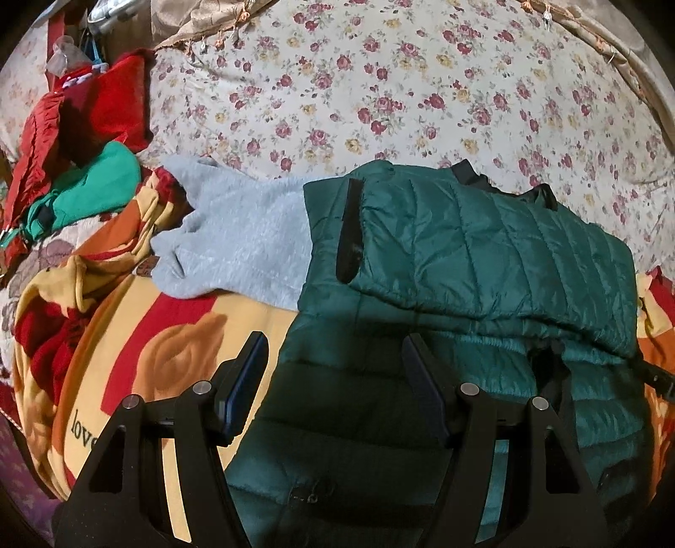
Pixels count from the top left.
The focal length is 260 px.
is point (418, 252) behind point (142, 169) depth-wise
Yes or no?

No.

Could you figure out which of point (341, 127) and the blanket at (177, 337) is farther away?

My answer is point (341, 127).

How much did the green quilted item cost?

The photo can't show that.

Find the distance between the grey sweater at (244, 245) and the camera. In cm, please.

Around 25.0 centimeters.

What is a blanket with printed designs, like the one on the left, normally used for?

It is normally used to keep someone warm, especially in bed.

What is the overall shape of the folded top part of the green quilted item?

It is roughly rectangular.

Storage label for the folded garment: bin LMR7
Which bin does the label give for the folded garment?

Bin LMR7

